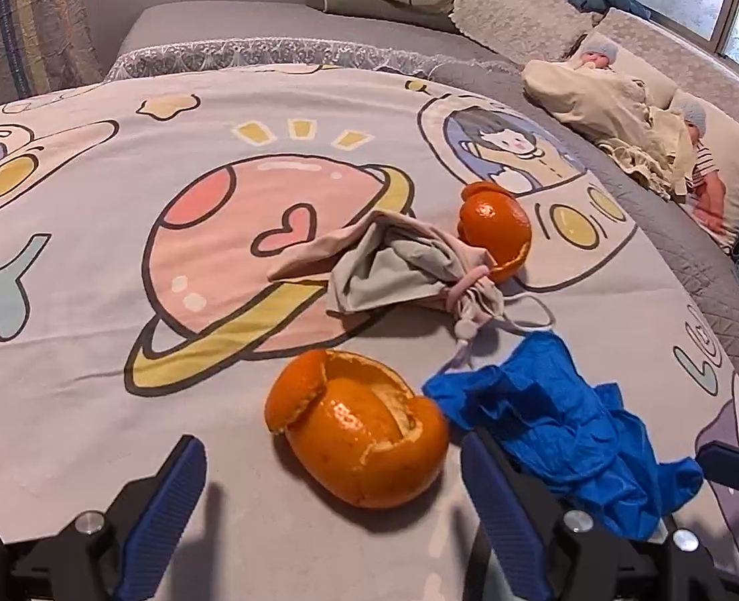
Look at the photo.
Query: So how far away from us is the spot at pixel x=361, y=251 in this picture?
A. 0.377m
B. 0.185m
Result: B
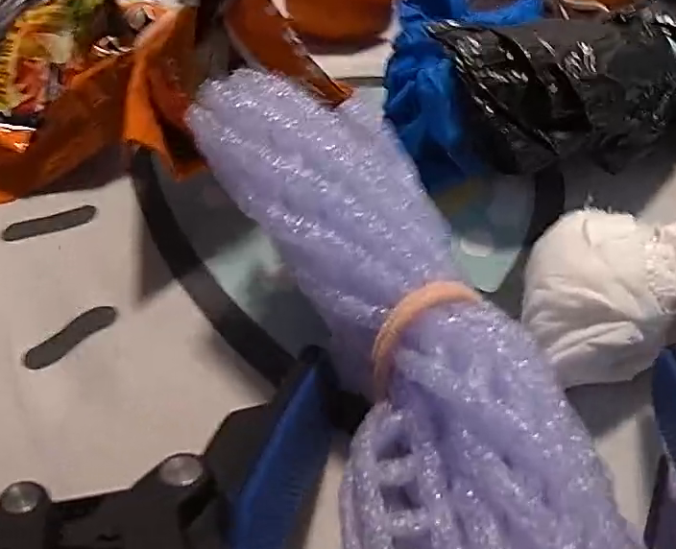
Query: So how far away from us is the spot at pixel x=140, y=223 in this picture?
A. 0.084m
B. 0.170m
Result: B
